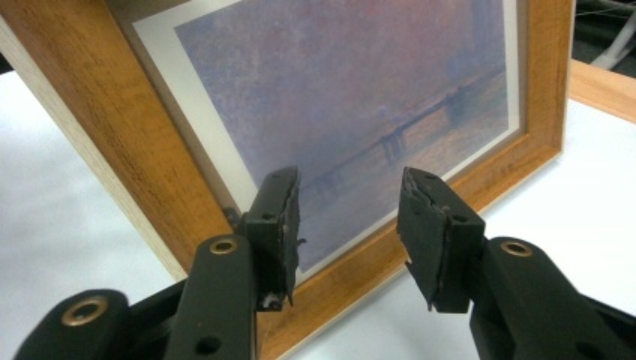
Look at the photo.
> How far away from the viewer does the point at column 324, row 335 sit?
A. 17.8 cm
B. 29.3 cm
A.
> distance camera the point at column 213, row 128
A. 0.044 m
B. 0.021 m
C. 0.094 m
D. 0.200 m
C.
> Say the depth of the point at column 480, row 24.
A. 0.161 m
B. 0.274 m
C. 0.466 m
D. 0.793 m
A.
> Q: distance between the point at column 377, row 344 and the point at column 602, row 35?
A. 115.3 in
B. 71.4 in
B.
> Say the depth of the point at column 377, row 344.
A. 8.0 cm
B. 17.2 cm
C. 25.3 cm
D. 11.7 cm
B.
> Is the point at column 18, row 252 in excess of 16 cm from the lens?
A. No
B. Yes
B.
